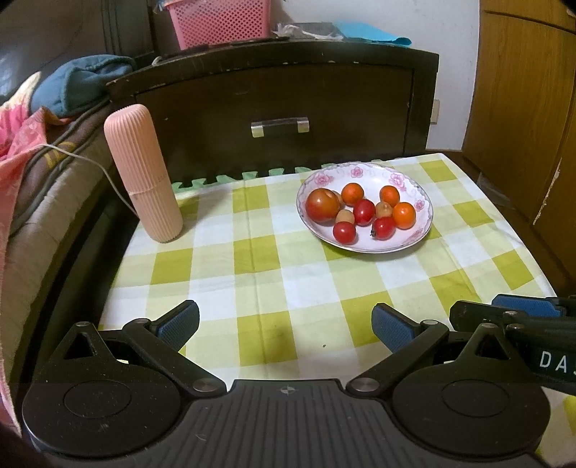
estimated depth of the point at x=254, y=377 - 22.9 centimeters.
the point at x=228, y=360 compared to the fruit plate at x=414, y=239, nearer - The point at x=228, y=360.
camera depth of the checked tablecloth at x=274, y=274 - 31.5 centimeters.
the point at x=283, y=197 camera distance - 40.8 centimeters.
